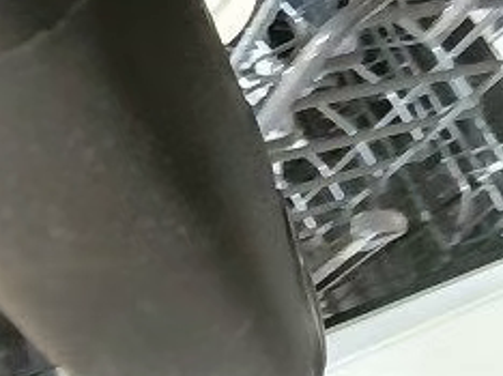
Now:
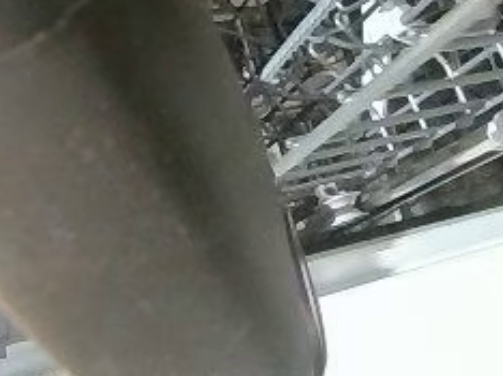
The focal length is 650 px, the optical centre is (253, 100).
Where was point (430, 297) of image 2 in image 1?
out of view
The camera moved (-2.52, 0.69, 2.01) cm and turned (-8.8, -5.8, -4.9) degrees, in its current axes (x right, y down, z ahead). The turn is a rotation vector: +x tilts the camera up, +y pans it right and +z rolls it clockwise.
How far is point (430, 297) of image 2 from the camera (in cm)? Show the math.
Same point in image 1: out of view, so can't triangulate
Estimated depth ≈ 36.8 cm
